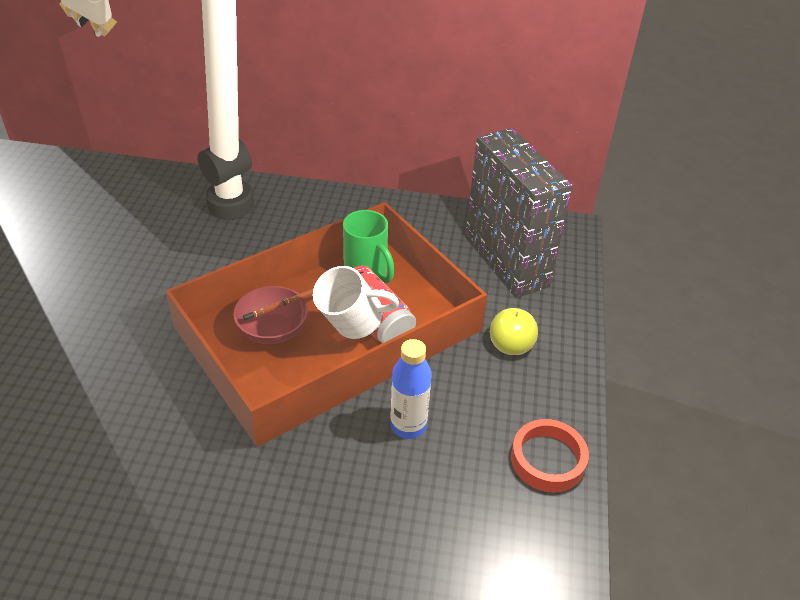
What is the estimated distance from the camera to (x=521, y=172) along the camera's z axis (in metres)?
1.16

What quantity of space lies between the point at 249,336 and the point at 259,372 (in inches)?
2.08

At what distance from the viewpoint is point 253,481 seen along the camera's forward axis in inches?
39.60

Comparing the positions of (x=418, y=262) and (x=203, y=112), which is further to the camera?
(x=203, y=112)

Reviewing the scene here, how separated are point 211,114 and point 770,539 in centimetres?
139.2

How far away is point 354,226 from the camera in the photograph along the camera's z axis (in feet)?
4.09

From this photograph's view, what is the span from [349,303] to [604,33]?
0.67m

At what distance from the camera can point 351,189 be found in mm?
1448

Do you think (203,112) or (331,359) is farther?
(203,112)

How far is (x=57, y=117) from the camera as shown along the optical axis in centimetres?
170.0

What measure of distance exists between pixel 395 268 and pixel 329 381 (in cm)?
30.3

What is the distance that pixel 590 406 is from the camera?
1.11 metres

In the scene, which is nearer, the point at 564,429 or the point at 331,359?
the point at 564,429

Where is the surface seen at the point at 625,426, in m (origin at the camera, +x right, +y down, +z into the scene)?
(0.526, 0.295, 1.866)

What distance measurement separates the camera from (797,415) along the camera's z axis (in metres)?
1.91

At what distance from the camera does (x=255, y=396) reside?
1099 millimetres

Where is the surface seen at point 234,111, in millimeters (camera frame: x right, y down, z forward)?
(-257, -292, 1240)
